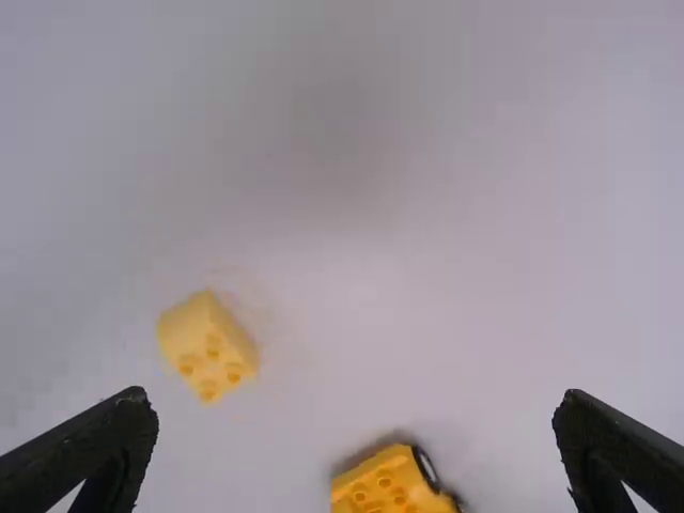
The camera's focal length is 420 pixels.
point-to-point distance the car at (390,486)–the loose block at (208,345) ... 5 inches.
